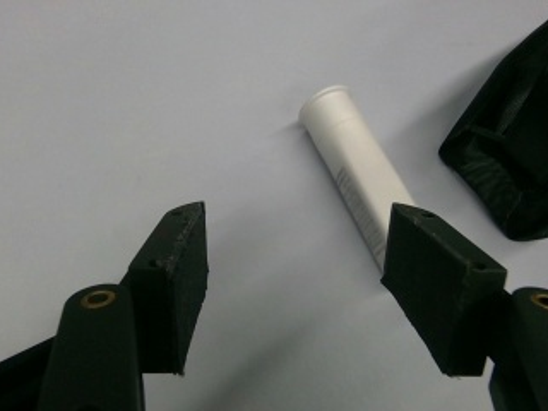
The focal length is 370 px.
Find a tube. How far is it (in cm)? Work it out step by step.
Location: (353, 175)
Edges: (337, 189), (388, 162)
Apparent span = sqrt((388 - 337)^2 + (189 - 162)^2) = 58 px
Actual span ≈ 2.4 cm
Distance = focal length * actual span / apparent span = 370 * 2.4 / 58 = 15.3 cm
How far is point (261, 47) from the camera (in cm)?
21.4
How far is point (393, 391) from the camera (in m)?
0.14
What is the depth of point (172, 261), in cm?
7.2
